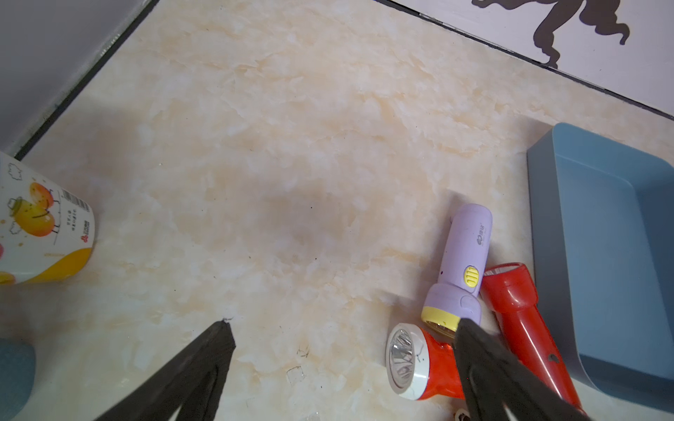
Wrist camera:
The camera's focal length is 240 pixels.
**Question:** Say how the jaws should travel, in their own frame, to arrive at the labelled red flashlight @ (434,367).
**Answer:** 6.8 cm right, 8.6 cm down and 3.8 cm forward to reach the labelled red flashlight @ (434,367).

